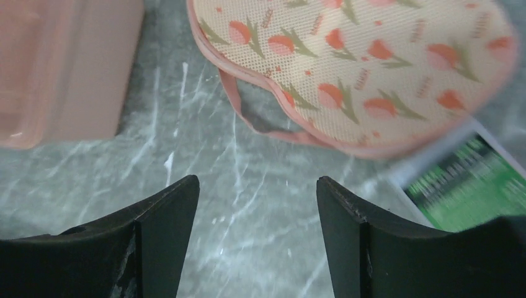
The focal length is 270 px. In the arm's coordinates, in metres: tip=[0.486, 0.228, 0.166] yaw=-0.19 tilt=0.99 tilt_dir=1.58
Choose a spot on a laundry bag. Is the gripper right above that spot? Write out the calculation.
Laundry bag: pixel (378, 69)
Spot straight below the gripper: (302, 177)
Offset right in the picture ≈ 0.078 m
Offset up in the picture ≈ 0.103 m
Picture right, in the arm's axes = (cos(yaw), sin(yaw)) = (cos(-0.19), sin(-0.19)) = (0.982, -0.189)
Picture up, in the arm's axes = (-sin(yaw), cos(yaw)) = (0.189, 0.982)
Move = offset right × picture right + offset up × picture up = 0.078 × (0.982, -0.189) + 0.103 × (0.189, 0.982) = (0.096, 0.086) m
New position = tip + move = (0.486, 0.228) + (0.096, 0.086) = (0.582, 0.314) m
Length of the move = √(0.096² + 0.086²) = 0.129 m
Lined up (within 0.02 m)? 0.129 ≥ 0.02, so no
